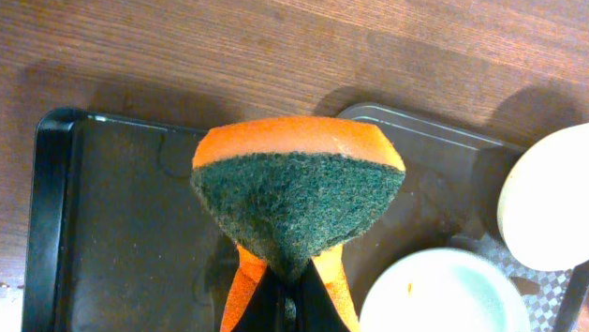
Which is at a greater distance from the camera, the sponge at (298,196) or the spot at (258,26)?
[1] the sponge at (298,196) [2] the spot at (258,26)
2

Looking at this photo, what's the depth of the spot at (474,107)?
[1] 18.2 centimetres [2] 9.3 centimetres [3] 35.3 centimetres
3

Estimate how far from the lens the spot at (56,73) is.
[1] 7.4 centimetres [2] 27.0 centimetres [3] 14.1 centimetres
2

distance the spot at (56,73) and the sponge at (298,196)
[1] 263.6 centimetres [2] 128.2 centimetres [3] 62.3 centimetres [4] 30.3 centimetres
4

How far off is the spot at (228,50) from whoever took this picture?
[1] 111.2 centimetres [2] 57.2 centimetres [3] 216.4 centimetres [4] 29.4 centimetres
4

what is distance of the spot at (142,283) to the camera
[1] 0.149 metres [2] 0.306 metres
2

